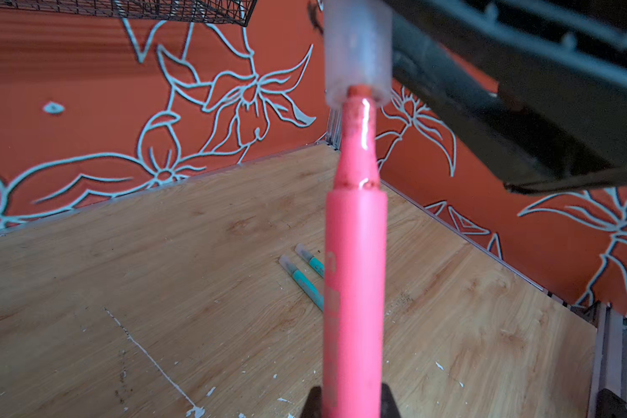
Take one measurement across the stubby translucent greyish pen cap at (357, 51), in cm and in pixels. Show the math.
True size ≈ 1.6 cm
Opposite edges: (324, 52), (391, 51)
Size in the image = √((391 - 324)² + (52 - 51)²) = 67 px
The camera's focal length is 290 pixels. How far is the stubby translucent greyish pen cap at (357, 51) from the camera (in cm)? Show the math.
Distance from the camera = focal length × true size / size in the image = 290 × 1.6 / 67 = 6.9 cm
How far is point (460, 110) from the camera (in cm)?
7.9
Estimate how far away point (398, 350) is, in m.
0.40
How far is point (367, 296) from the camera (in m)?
0.07
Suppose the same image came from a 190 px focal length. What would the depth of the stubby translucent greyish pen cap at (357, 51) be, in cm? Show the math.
Distance from the camera = focal length × true size / size in the image = 190 × 1.6 / 67 = 4.5 cm
